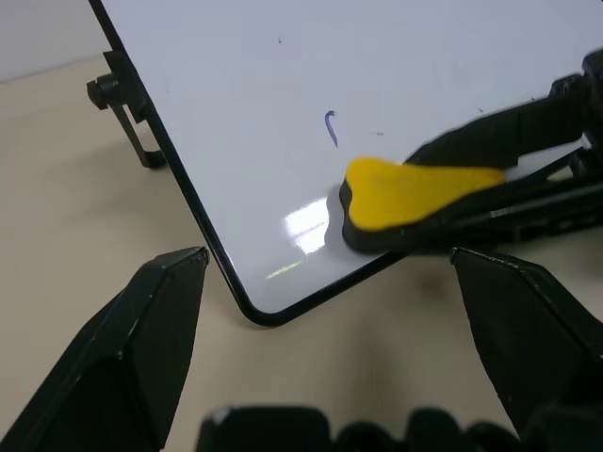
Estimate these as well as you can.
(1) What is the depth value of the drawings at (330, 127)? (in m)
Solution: 0.168
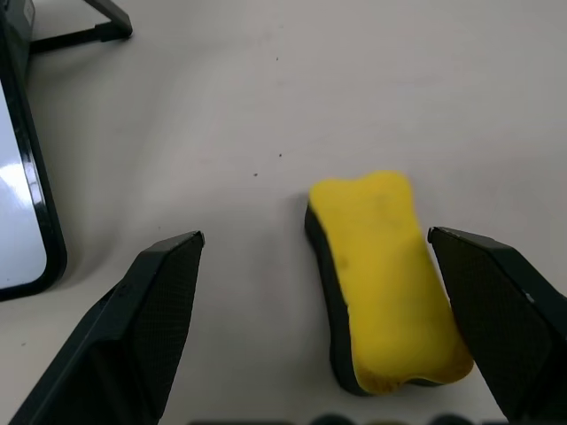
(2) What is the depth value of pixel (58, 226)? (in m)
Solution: 0.119
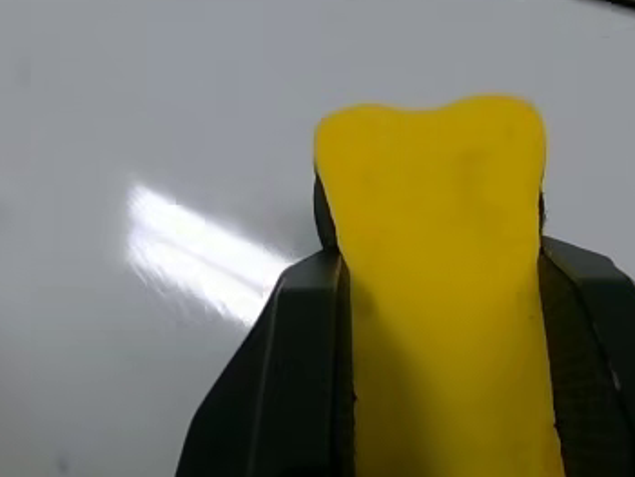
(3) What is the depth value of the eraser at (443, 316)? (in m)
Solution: 0.092
